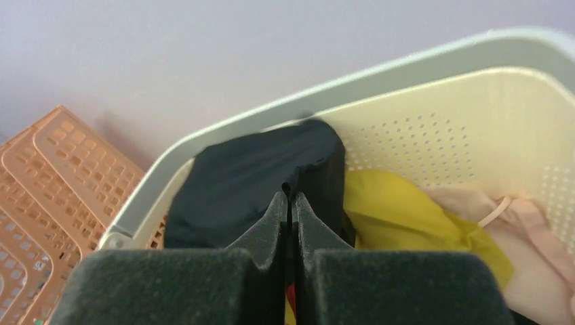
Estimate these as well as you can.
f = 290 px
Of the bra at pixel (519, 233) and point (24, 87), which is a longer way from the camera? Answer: Point (24, 87)
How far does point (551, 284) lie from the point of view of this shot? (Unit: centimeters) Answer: 21.9 centimeters
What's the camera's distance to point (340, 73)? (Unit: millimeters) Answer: 336 millimeters
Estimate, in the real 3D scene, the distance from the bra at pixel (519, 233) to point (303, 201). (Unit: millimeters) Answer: 229 millimeters
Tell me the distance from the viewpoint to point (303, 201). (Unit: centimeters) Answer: 12.6 centimeters
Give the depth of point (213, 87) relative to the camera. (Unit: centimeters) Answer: 40.3 centimeters
